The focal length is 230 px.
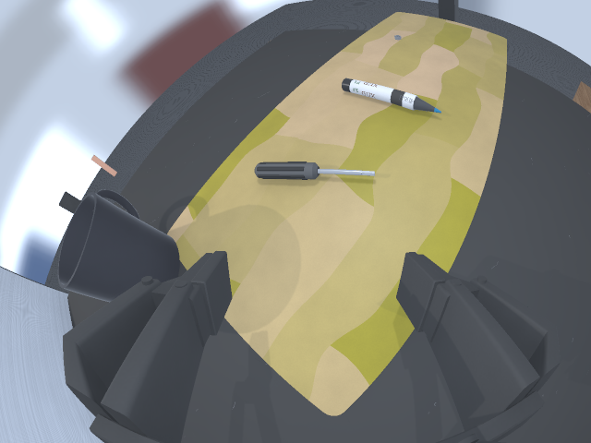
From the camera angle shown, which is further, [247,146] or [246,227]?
[247,146]

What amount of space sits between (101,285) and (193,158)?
0.195m

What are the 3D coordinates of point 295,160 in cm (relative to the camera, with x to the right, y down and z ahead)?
(0.0, -5.7, 20.9)

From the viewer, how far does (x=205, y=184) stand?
239mm

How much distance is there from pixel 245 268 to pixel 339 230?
7.9 centimetres

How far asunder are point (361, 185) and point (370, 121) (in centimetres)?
7.5

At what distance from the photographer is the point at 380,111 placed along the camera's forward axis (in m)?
0.201

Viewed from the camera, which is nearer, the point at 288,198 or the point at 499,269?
the point at 499,269

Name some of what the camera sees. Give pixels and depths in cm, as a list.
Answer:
- mug (113, 249): 13.6 cm
- marker (387, 95): 19.2 cm
- screwdriver (299, 171): 18.4 cm

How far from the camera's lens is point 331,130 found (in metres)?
0.210

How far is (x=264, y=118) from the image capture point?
9.99 inches

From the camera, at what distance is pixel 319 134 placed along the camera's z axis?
21.3cm

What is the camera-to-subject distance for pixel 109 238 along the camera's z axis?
0.134 m

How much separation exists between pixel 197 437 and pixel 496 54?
1.932ft

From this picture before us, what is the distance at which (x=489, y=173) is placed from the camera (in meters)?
0.140

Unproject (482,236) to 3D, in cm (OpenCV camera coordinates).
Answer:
(13.2, 1.1, 12.6)

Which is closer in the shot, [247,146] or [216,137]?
[247,146]

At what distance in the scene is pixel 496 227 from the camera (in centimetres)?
12.4
